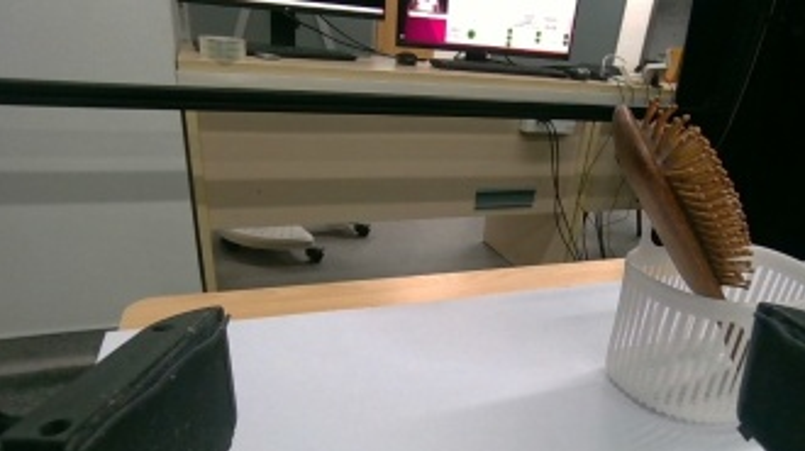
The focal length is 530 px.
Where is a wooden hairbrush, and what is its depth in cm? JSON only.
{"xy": [672, 164], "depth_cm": 27.1}
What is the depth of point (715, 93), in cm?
138.8
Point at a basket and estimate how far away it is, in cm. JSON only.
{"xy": [679, 342], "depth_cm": 32.9}
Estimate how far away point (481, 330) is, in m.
0.443
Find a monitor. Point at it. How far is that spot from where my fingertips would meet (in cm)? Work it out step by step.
Where the fingertips would meet: at (475, 327), depth ≈ 11.4 cm
Monitor: at (481, 30), depth ≈ 170.1 cm
Forward = object depth - fingertip depth = 170.1 - 11.4 = 158.7 cm
Right of the fingertips ≈ 15.6 cm
Down from the fingertips ≈ -85.4 cm
Total distance = √(forward² + right² + down²) = √(158.7² + 15.6² + (-85.4)²) = 180.9 cm
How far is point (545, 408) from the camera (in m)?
0.355
